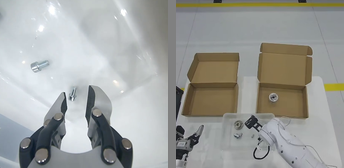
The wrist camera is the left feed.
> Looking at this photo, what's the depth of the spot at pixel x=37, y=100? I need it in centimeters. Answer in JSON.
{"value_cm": 16.2}
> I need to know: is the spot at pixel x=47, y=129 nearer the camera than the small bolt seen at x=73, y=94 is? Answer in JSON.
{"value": true}
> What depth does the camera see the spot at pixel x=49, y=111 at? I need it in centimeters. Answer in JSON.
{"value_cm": 9.2}
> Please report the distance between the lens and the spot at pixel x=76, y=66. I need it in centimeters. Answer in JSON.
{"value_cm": 12.2}
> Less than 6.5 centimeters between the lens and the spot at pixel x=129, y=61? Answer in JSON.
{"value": false}
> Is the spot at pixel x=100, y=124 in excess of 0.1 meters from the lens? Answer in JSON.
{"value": false}
